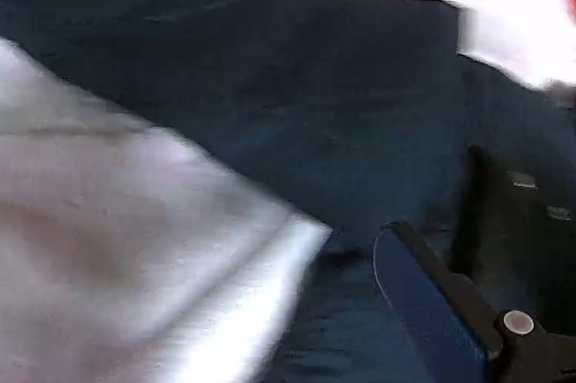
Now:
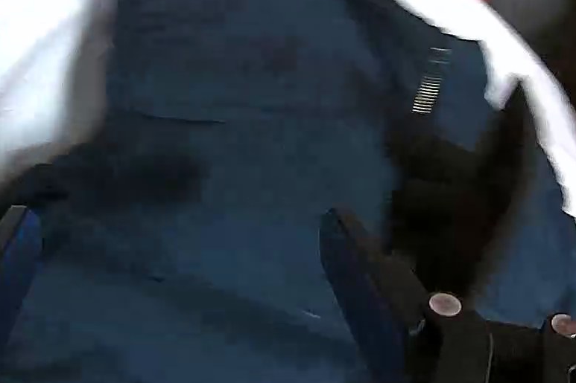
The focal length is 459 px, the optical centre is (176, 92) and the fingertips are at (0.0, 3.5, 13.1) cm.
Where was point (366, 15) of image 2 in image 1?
out of view
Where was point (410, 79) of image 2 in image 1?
out of view
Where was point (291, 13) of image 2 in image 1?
[539, 124]
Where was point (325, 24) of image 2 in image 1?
[562, 135]
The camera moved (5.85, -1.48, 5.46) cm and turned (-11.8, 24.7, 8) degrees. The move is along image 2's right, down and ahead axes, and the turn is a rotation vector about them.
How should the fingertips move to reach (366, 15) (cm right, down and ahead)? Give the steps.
Same point in image 1: out of view, so can't triangulate
Estimated depth ≈ 33.3 cm
Right of the camera ≈ 14.9 cm
Down from the camera ≈ -6.1 cm
Offset = (right, down, depth) - fingertips = (14.9, -6.1, 33.3) - (0.0, 3.5, 13.1) = (14.9, -9.6, 20.2) cm
Would the fingertips close on that exact spot? no
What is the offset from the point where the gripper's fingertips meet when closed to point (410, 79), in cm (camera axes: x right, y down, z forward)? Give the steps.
Same point in image 1: out of view, so can't triangulate
Estimated depth ≈ 31.6 cm
Right of the camera ≈ 17.8 cm
Down from the camera ≈ -1.0 cm
Offset = (right, down, depth) - fingertips = (17.8, -1.0, 31.6) - (0.0, 3.5, 13.1) = (17.8, -4.5, 18.5) cm
Would the fingertips close on that exact spot? no
